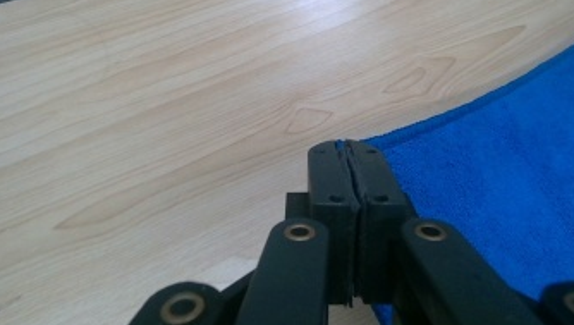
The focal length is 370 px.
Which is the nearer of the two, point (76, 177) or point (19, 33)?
point (76, 177)

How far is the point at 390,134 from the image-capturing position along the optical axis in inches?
8.40

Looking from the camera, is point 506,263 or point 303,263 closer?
point 303,263

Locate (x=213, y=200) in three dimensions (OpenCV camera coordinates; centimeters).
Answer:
(-3.7, 1.9, 19.5)

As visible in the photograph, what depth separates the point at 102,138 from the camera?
212 millimetres

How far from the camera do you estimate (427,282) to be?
0.061m

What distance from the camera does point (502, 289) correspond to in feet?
0.185

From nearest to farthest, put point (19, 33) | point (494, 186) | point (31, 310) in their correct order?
point (31, 310), point (494, 186), point (19, 33)

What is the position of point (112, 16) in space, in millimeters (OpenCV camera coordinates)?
(-120, -101, 259)

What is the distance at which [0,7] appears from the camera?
0.850ft

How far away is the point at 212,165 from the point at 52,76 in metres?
0.120

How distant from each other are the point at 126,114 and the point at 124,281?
9.5 centimetres

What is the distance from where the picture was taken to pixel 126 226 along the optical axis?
0.188 m

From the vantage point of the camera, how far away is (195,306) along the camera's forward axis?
0.195ft

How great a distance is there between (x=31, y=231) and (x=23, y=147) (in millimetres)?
51

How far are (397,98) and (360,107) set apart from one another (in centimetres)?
2.6

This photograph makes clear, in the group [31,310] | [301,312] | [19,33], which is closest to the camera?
[301,312]

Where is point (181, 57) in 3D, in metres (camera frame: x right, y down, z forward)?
(-0.068, -0.068, 0.242)

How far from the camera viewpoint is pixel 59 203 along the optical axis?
0.193 meters

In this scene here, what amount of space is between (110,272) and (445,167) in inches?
7.02

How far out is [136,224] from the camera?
7.42 inches

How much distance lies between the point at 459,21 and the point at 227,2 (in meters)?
0.171

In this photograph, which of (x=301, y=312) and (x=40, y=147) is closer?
(x=301, y=312)
